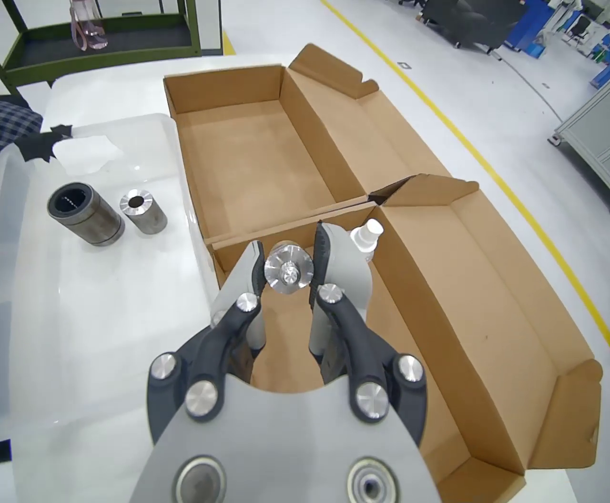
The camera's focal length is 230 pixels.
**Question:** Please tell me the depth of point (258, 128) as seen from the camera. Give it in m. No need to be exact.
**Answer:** Around 0.42 metres

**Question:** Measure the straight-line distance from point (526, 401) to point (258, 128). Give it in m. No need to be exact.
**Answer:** Around 0.55 metres

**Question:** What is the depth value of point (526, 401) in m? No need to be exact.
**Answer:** Around 0.23 metres

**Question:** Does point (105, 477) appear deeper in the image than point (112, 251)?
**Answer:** No

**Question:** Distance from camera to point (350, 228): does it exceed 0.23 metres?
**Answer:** Yes

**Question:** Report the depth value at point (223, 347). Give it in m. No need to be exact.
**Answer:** Around 0.07 metres

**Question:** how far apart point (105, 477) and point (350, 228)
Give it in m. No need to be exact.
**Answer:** Around 0.39 metres

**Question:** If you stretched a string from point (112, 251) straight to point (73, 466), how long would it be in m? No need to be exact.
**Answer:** Around 0.24 metres

